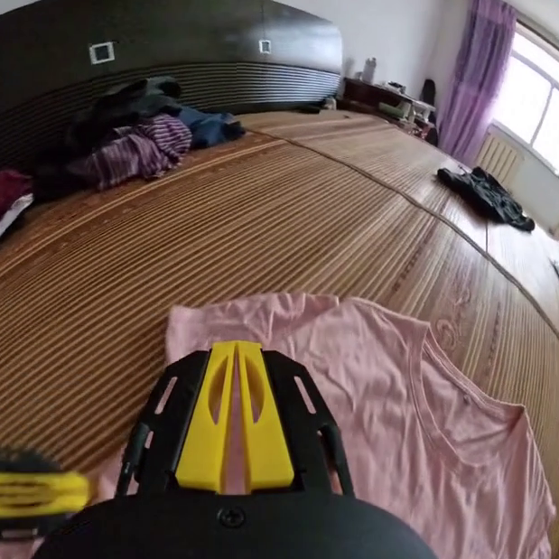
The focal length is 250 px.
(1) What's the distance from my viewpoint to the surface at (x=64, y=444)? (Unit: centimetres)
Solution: 20.7 centimetres.
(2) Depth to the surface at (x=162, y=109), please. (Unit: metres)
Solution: 0.792 metres.
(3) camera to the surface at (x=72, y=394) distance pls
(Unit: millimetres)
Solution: 256 millimetres.
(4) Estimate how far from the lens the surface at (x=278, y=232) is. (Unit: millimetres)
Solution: 556 millimetres.
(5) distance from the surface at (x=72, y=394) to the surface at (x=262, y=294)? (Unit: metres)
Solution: 0.336 metres.
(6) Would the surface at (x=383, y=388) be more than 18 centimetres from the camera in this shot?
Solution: Yes.
